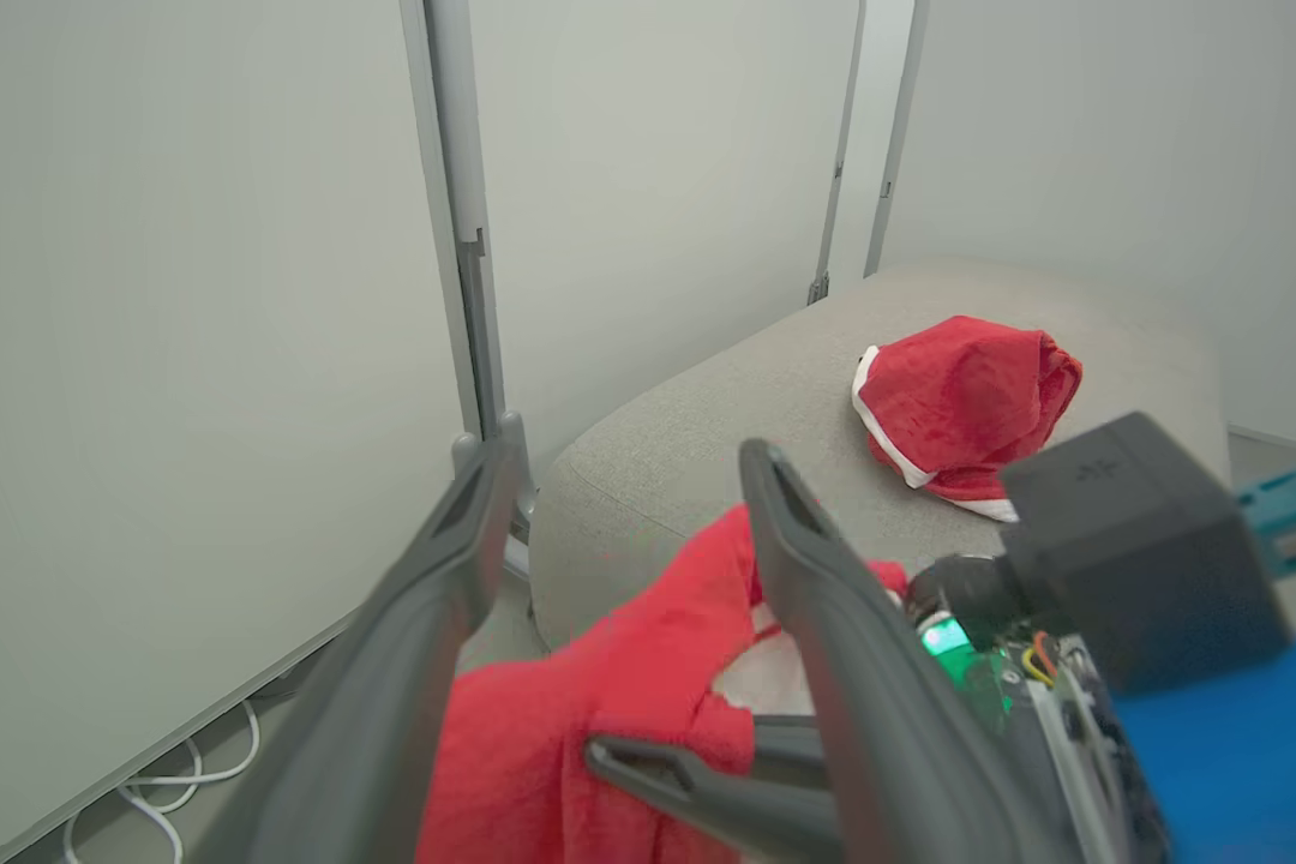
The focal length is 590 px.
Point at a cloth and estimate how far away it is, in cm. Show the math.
Position in the image: (964, 391)
Edges: (914, 488), (993, 323)
Size in the image = √((993 − 914)² + (488 − 323)²) = 183 px
Physical size ≈ 13.5 cm
Distance from the camera = focal length × physical size / size in the image = 590 × 13.5 / 183 = 43.5 cm
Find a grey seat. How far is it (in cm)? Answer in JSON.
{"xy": [639, 484], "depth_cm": 52.7}
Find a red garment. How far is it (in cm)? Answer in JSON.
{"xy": [521, 808], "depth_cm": 14.7}
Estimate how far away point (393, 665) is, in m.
0.065
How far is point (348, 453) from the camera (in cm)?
65.9
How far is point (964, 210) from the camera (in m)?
1.327
